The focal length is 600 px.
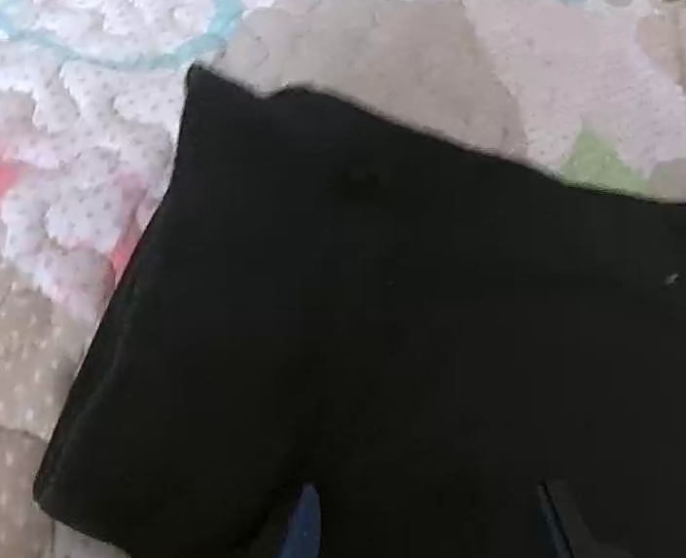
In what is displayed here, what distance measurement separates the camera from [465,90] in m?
0.22

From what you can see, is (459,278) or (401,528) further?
(459,278)

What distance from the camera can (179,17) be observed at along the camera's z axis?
0.19 m

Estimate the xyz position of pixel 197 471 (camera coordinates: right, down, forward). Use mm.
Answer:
(-32, 40, 119)

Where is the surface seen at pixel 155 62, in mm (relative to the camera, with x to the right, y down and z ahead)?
(-62, -70, 180)

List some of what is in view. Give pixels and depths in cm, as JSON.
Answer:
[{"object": "black pants", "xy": [448, 345], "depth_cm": 15.1}]

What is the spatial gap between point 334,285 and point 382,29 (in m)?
0.12

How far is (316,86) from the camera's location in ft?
0.65

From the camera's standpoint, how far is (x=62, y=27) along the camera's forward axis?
175 mm

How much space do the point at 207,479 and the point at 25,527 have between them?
0.140 feet

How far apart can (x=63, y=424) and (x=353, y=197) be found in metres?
0.09

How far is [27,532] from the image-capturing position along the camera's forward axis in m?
0.11

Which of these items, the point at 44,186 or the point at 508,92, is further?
the point at 508,92

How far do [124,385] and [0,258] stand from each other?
0.05m

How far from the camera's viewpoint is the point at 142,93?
0.17 m

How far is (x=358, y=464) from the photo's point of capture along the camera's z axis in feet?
0.43

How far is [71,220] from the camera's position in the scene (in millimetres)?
144

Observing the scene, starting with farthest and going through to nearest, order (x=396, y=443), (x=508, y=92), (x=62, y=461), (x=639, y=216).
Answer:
(x=508, y=92) → (x=639, y=216) → (x=396, y=443) → (x=62, y=461)
